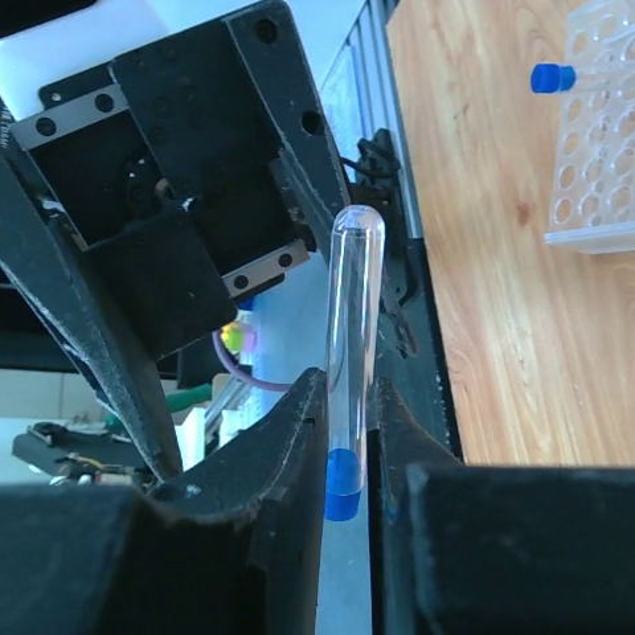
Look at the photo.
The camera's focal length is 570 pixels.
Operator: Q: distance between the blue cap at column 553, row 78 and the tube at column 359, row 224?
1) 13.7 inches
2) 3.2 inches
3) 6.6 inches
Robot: 3) 6.6 inches
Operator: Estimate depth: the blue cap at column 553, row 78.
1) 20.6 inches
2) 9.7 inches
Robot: 2) 9.7 inches
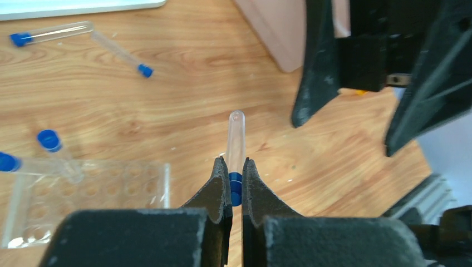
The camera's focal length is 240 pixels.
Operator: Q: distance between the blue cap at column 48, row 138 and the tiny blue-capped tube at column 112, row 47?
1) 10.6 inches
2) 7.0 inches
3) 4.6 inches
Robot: 2) 7.0 inches
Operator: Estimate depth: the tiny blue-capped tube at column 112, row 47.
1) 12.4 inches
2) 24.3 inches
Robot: 1) 12.4 inches
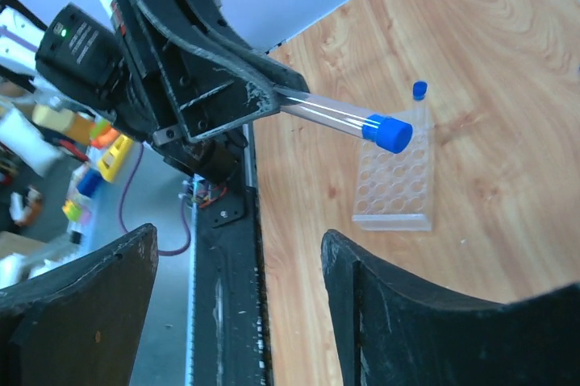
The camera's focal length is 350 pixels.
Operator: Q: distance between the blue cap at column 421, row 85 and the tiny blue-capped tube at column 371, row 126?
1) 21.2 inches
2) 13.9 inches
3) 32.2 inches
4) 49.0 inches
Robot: 2) 13.9 inches
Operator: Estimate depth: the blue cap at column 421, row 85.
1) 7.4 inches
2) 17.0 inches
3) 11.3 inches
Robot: 2) 17.0 inches
